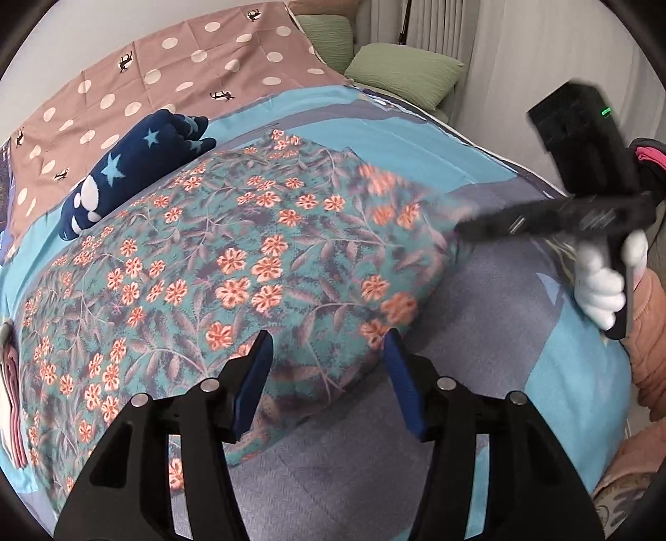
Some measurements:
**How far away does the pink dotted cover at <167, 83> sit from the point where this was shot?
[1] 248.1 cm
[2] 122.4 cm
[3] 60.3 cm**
3

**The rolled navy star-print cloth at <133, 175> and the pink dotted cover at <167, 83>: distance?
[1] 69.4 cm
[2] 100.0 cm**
1

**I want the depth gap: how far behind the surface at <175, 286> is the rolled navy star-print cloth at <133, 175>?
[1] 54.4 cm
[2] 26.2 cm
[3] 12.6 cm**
3

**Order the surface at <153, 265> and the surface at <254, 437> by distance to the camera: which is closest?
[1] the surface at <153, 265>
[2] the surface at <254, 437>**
2

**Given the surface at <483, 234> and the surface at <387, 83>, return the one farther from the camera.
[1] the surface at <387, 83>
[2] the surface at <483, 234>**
1

